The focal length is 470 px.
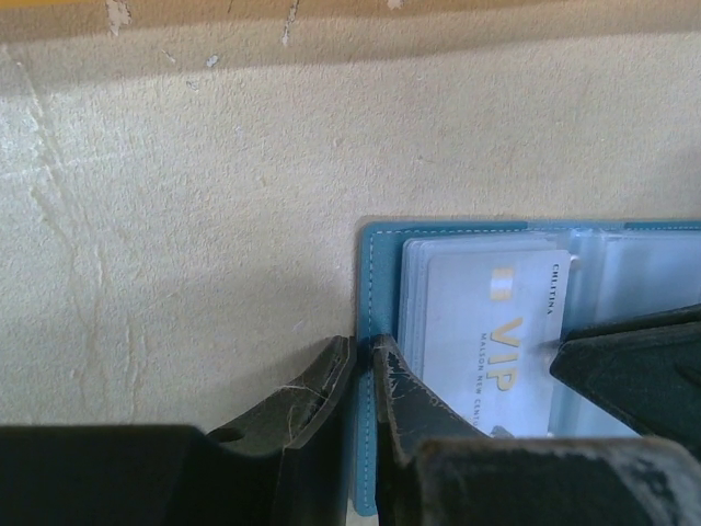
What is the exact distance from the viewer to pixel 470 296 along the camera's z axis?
0.489ft

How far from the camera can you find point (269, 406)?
0.089 metres

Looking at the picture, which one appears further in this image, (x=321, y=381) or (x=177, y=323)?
(x=177, y=323)

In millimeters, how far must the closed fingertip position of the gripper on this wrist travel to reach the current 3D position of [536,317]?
60

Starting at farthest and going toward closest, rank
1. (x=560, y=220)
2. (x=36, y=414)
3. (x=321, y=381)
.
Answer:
1. (x=560, y=220)
2. (x=36, y=414)
3. (x=321, y=381)

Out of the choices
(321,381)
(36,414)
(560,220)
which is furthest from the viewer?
(560,220)

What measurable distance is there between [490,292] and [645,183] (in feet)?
0.260

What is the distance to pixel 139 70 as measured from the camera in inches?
4.75

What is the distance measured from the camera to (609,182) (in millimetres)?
164

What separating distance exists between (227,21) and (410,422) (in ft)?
0.352

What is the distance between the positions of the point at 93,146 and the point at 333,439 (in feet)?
0.305

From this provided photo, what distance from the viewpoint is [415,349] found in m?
0.149

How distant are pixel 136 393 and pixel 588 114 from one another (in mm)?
169

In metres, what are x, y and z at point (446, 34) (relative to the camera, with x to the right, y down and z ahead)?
(0.028, -0.068, 0.137)

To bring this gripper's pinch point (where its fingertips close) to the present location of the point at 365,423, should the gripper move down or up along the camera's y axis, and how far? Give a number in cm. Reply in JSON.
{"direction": "down", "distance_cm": 2.7}

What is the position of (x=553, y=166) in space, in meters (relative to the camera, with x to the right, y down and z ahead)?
(0.070, -0.033, 0.157)

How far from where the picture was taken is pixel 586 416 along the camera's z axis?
17.2 centimetres

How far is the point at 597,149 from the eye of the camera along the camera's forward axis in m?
0.160

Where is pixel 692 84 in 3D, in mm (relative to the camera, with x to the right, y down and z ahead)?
(127, -66, 164)

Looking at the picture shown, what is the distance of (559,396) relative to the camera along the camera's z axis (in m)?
0.167

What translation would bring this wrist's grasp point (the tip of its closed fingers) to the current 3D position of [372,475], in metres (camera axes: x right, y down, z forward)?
(0.004, 0.048, 0.015)

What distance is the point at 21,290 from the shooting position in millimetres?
126

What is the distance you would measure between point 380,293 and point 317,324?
2.2 centimetres

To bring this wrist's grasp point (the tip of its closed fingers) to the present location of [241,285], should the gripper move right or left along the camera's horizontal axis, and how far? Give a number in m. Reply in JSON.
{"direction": "left", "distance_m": 0.036}

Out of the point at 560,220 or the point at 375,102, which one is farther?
the point at 560,220

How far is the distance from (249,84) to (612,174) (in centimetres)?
12.9
